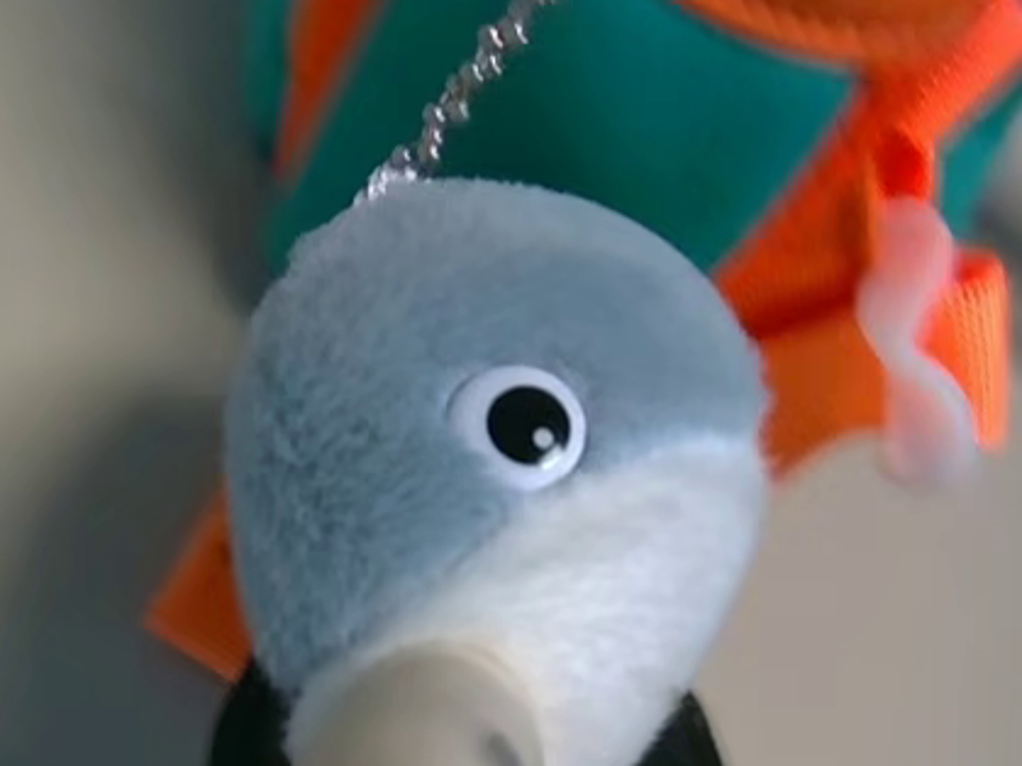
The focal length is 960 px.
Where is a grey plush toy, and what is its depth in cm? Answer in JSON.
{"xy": [496, 408], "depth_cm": 7.9}
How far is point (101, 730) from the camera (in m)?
0.146
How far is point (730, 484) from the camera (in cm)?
8.1
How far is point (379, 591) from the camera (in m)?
0.081
